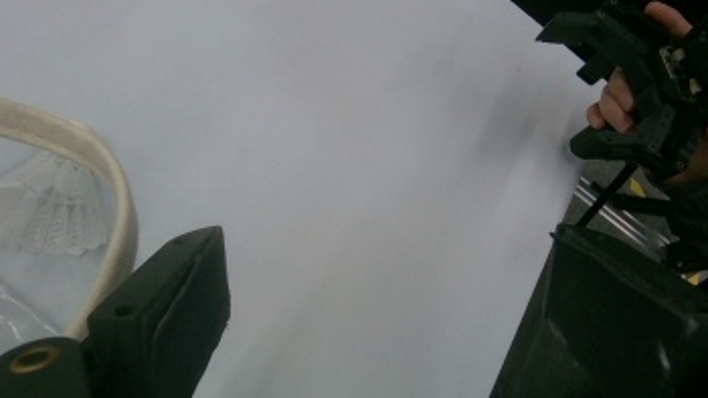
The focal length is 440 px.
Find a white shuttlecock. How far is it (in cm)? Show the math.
Position in the image: (41, 209)
Opposite edges: (18, 168), (77, 255)
Size in pixels = sqrt((77 - 18)^2 + (255 - 168)^2) = 105 px
Actual size: about 6.7 cm
Distance from the camera = focal length * actual size / size in pixels = 440 * 6.7 / 105 = 28.1 cm
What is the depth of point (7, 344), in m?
0.238
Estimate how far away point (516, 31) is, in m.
0.467
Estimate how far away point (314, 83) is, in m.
0.363
